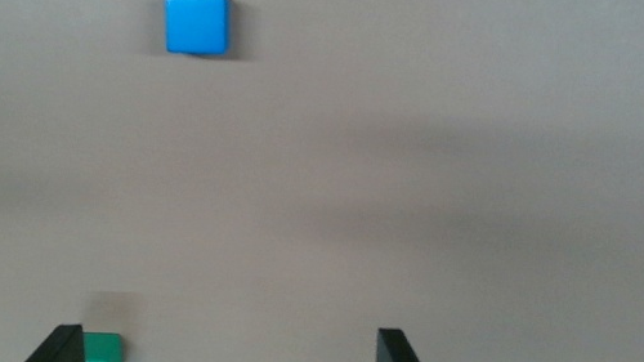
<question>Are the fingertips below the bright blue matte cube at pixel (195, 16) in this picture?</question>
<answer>Yes.</answer>
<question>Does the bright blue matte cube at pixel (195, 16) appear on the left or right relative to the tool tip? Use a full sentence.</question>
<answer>For alignment with the bright blue matte cube at pixel (195, 16), the direction of travel is left.</answer>
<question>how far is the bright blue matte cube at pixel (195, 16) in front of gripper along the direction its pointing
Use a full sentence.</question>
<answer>The remaining forward travel before the fingers are even with the bright blue matte cube at pixel (195, 16) is 27.9 centimetres.</answer>
